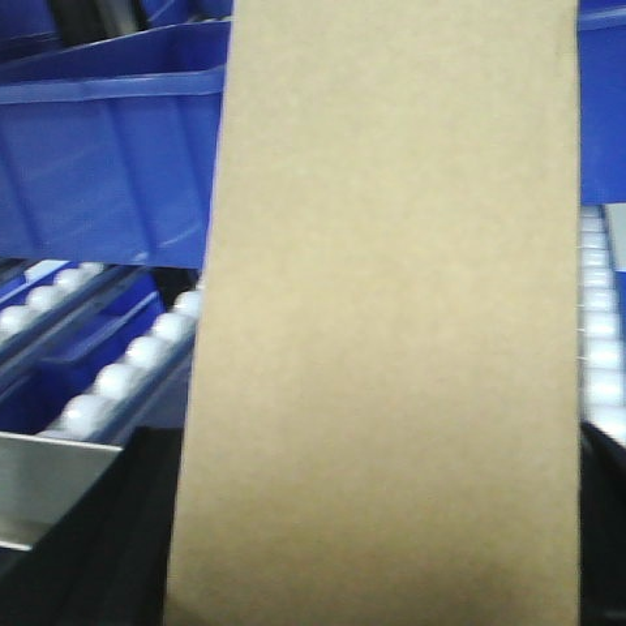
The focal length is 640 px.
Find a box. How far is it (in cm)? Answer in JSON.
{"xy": [381, 327], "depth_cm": 8.3}
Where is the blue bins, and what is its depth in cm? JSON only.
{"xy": [82, 145], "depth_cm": 56.4}
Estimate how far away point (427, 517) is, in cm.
7.9
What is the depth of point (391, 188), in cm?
8.6
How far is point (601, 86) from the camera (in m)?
0.541
